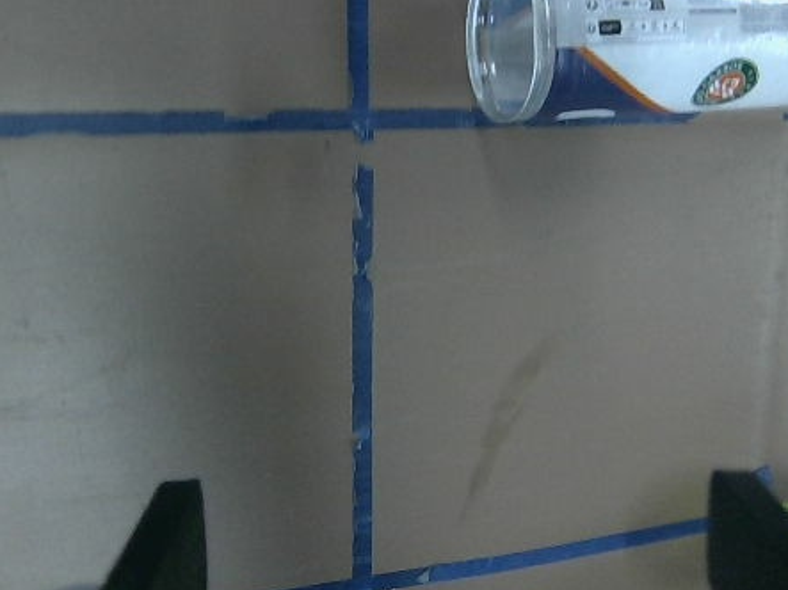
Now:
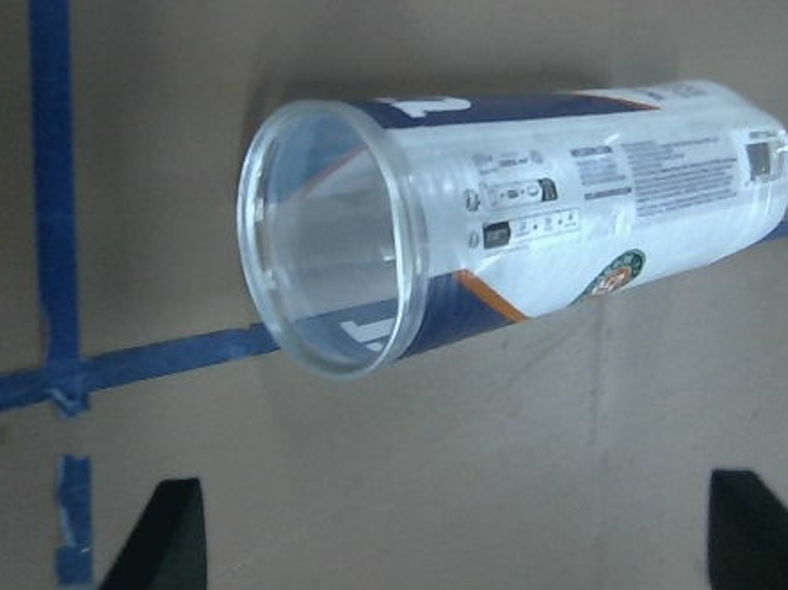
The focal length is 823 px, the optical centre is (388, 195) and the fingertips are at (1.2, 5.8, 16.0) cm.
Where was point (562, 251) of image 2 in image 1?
[670, 47]
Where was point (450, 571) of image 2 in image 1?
[624, 320]
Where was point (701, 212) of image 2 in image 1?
out of view
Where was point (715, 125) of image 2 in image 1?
out of view
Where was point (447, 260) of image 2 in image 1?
[569, 39]
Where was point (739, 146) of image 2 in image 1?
out of view
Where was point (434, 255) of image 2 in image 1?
[560, 35]
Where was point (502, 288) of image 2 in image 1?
[617, 65]
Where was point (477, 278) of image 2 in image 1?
[594, 54]
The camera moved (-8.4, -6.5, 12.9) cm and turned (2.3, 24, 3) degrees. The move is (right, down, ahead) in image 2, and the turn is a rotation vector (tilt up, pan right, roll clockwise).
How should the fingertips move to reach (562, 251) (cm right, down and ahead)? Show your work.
Same point in image 1: (670, 47)
Lens distortion: small
Corrected for the turn = (670, 47) rotated by (-2.3, -24, -3) degrees = (307, 83)
Disparity in x = 307 − 562 = -255 px
Pixels from centre = 307 − 388 = -81 px
Depth = (focal length × move right − pixels from centre × move ahead) ÷ disparity = (823 × (-8.4) − (-81) × 12.9) ÷ (-255) = (-6913.2 − (-1044.9)) ÷ (-255) = -5868.3 ÷ (-255) = 23.0 cm
Right of the camera = (x − centre x) × depth ÷ focal length = (562 − 388) × 23.0 ÷ 823 = 4.9 cm
Down from the camera = (y − centre y) × depth ÷ focal length = (251 − 195) × 23.0 ÷ 823 = 1.6 cm
Offset = (right, down, depth) − fingertips = (4.9, 1.6, 23.0) − (1.2, 5.8, 16.0) = (3.7, -4.2, 7.0) cm
Between the fingers? no
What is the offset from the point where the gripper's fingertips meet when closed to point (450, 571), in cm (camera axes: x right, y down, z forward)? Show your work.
Same point in image 1: (624, 320)
Lens distortion: small
Corrected for the turn = (624, 320) rotated by (-2.3, -24, -3) degrees = (280, 347)
Disparity in y = 347 − 571 = -224 px
Pixels from centre = 347 − 195 = 152 px
Depth = (focal length × move down − pixels from centre × move ahead) ÷ disparity = (823 × (-6.5) − 152 × 12.9) ÷ (-224) = (-5349.5 − 1960.8) ÷ (-224) = -7310.3 ÷ (-224) = 32.6 cm
Right of the camera = (x − centre x) × depth ÷ focal length = (450 − 388) × 32.6 ÷ 823 = 2.5 cm
Down from the camera = (y − centre y) × depth ÷ focal length = (571 − 195) × 32.6 ÷ 823 = 14.9 cm
Offset = (right, down, depth) − fingertips = (2.5, 14.9, 32.6) − (1.2, 5.8, 16.0) = (1.3, 9.1, 16.6) cm
Between the fingers? no
